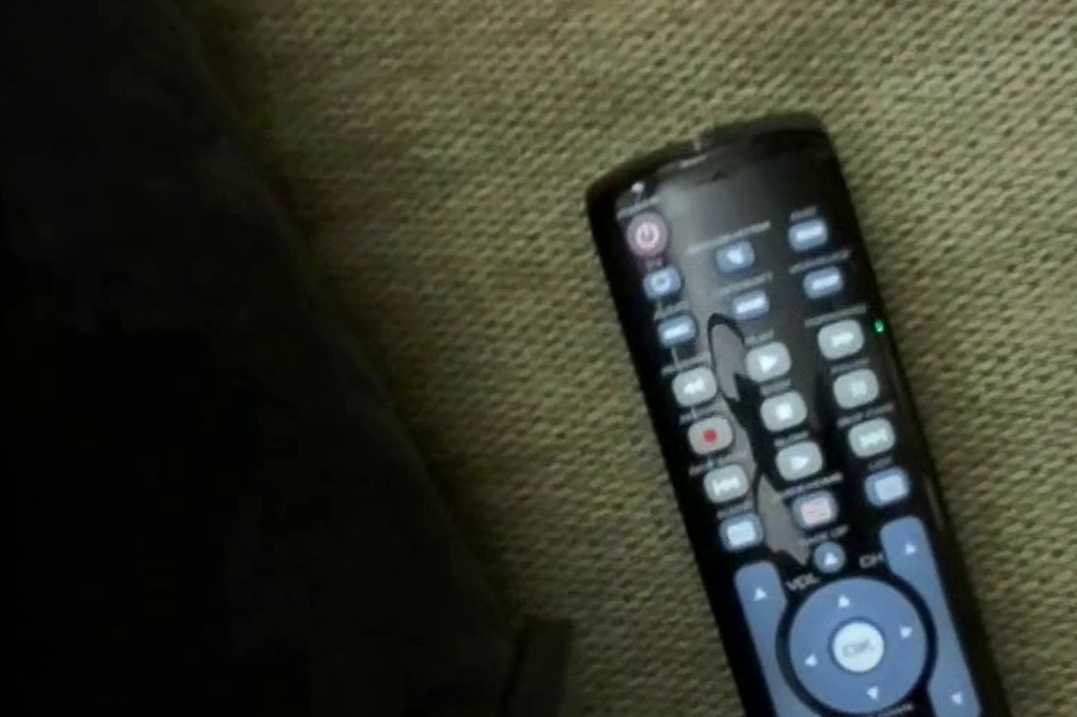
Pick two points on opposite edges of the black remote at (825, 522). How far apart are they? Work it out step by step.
Real size ≈ 4.5 cm
Edge pixels: (698, 562), (935, 489)
Apparent size = √((935 - 698)² + (562 - 489)²) = 248 px
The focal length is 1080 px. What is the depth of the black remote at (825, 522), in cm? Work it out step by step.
Depth = focal length × real size / apparent size = 1080 × 4.5 / 248 = 19.6 cm
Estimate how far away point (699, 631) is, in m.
0.22
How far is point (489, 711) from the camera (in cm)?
17.1
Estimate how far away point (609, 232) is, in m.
0.20
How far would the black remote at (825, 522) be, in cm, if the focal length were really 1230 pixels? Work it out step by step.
Depth = focal length × real size / apparent size = 1230 × 4.5 / 248 = 22.3 cm
